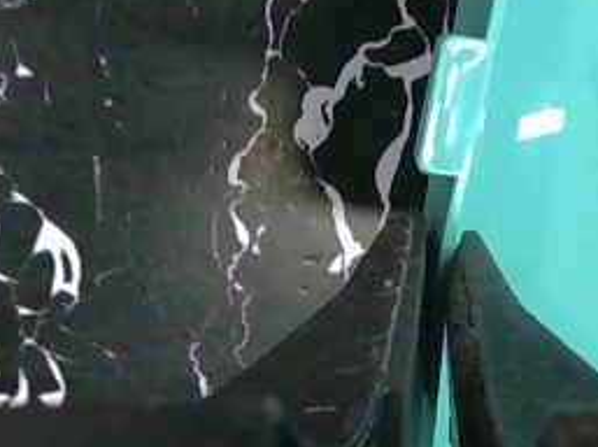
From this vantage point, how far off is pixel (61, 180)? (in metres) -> 0.286
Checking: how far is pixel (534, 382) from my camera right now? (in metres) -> 0.081
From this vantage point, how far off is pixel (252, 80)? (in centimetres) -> 27.9
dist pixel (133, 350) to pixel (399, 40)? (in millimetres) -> 130
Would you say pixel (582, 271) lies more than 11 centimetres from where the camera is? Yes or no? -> Yes.
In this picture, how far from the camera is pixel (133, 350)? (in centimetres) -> 30.8
